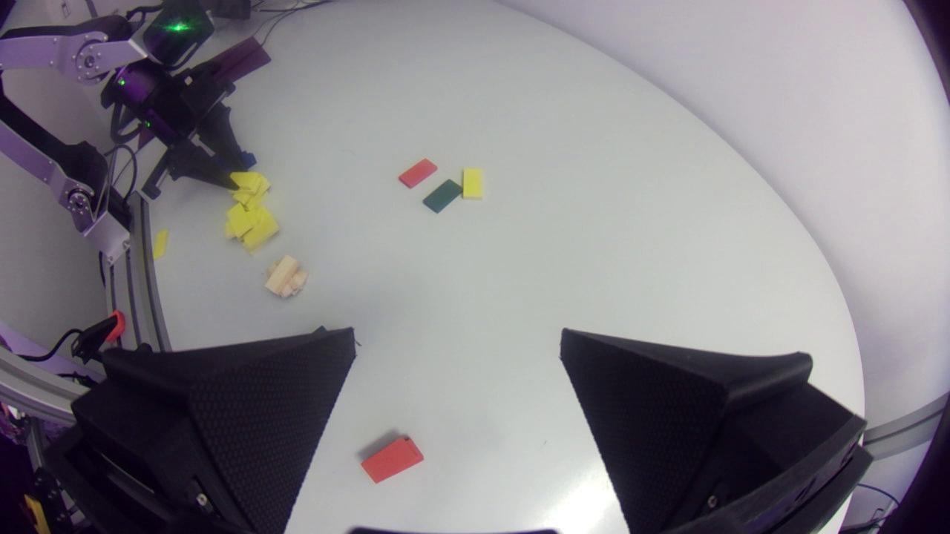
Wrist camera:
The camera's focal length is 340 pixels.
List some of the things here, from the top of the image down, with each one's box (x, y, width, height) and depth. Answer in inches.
1. red block: [399, 159, 38, 29], 15.0 in
2. yellow block: [462, 168, 21, 31], 14.7 in
3. yellow block: [230, 172, 33, 22], 12.8 in
4. dark green block: [423, 179, 39, 35], 14.4 in
5. yellow block: [227, 203, 28, 34], 12.3 in
6. yellow block: [243, 206, 36, 48], 12.7 in
7. beige wooden block: [265, 255, 34, 40], 11.8 in
8. red block: [361, 438, 62, 46], 8.9 in

